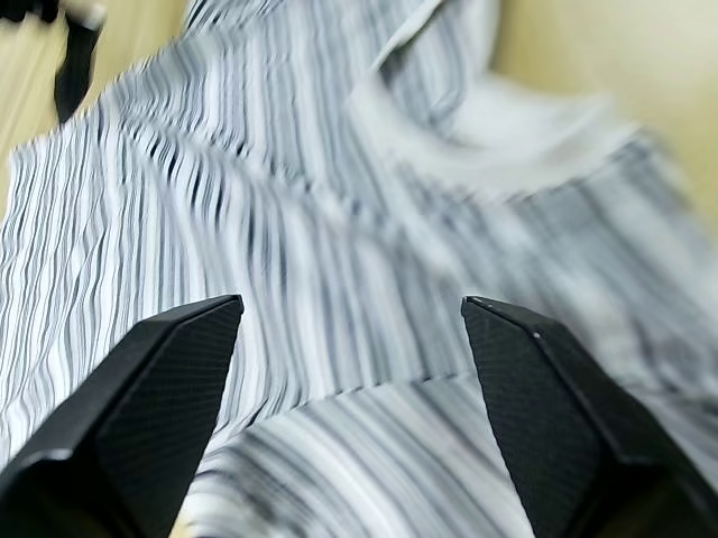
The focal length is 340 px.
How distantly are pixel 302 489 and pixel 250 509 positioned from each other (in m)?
0.025

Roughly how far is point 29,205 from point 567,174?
39.6 cm

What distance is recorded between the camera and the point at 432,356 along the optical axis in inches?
5.21

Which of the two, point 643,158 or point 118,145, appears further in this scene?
point 118,145

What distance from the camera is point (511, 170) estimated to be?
13.8cm

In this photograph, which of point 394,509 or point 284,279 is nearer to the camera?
point 394,509

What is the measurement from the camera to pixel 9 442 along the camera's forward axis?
0.674 feet

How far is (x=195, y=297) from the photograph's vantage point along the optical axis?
18.5cm

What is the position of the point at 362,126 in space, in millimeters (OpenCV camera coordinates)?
(0, -85, 177)

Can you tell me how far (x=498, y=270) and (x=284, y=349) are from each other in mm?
96

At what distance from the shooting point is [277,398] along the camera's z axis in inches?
5.84

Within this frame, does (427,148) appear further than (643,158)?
Yes

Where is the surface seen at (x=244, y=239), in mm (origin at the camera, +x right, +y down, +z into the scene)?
(-64, -27, 182)

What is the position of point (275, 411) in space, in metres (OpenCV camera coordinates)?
(-0.038, 0.053, 0.147)

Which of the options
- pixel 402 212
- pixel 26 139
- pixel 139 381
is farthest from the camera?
pixel 26 139

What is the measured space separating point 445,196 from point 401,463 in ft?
0.360

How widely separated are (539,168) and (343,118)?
0.104 metres

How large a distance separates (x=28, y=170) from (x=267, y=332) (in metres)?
0.331

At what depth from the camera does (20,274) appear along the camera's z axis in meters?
0.260

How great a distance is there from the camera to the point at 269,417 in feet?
0.484

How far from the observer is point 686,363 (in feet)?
0.337

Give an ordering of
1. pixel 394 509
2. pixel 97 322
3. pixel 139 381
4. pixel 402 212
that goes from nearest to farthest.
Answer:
1. pixel 139 381
2. pixel 394 509
3. pixel 402 212
4. pixel 97 322

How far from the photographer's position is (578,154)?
5.05 inches
